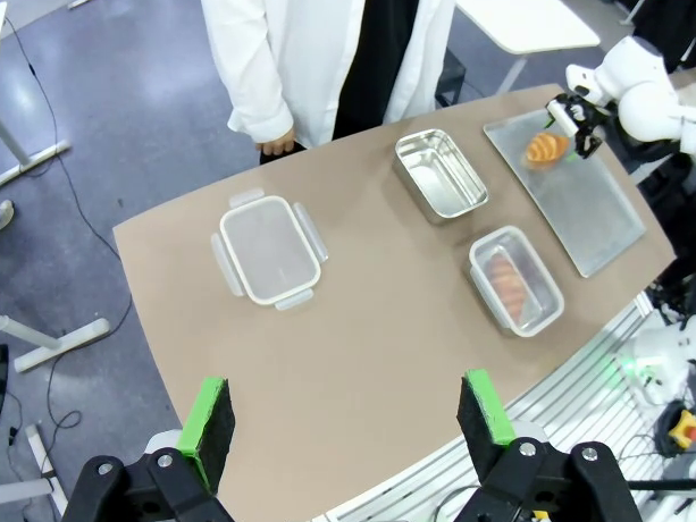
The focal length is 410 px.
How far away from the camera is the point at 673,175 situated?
1969 millimetres

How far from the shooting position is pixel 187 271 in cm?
66.3

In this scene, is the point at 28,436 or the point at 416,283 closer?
the point at 416,283

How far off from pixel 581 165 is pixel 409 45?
54.3cm

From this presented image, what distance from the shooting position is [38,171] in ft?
5.250

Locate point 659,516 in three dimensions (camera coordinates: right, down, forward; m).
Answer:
(0.799, 0.648, 0.677)

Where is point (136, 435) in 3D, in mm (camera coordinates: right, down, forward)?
(-772, 633, 1274)

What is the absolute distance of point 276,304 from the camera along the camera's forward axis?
0.663 m

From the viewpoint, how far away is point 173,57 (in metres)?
1.973

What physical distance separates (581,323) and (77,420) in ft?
5.446

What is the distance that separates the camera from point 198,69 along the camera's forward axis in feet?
6.423

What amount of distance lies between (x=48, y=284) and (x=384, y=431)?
5.125 ft

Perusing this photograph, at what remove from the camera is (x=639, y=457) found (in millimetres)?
786

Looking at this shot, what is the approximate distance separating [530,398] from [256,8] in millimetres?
917

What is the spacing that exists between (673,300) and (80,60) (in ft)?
11.517

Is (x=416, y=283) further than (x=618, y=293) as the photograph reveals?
No

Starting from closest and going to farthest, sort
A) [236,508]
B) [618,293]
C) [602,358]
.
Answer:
[236,508] < [618,293] < [602,358]

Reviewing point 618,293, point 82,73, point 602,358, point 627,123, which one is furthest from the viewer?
point 82,73

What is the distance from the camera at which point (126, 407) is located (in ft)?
4.280

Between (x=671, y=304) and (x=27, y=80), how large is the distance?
3784 millimetres

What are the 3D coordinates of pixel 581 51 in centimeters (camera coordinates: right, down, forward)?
(184.9, -167.0, 259.7)

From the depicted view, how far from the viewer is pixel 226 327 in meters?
0.639

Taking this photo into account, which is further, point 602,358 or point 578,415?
point 602,358
